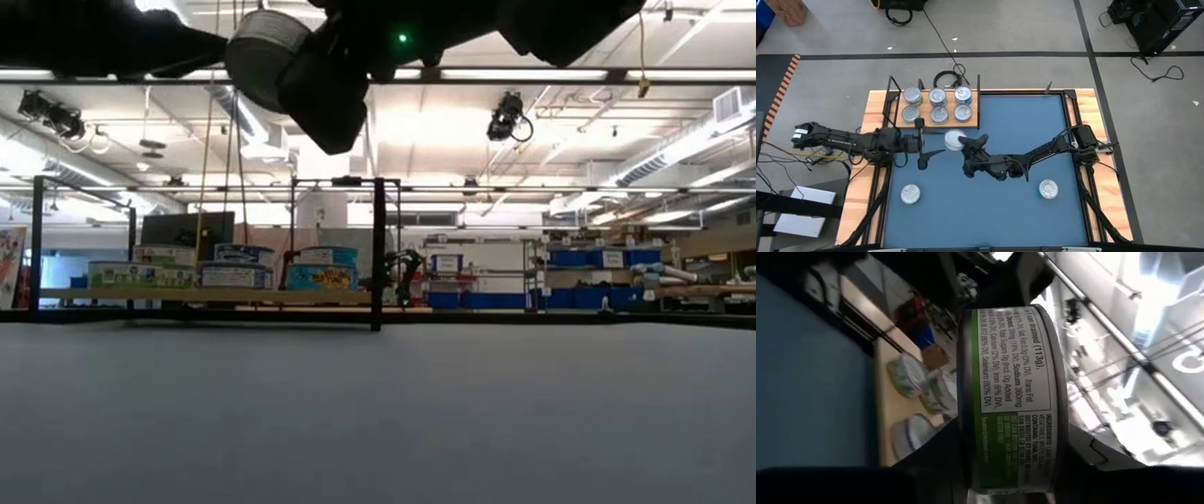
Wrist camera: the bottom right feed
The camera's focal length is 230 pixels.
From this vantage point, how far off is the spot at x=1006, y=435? Maybe 0.07 m.
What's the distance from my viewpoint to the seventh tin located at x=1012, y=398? 0.07 m or so.
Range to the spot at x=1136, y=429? Roughly 3.41 m from the viewpoint.
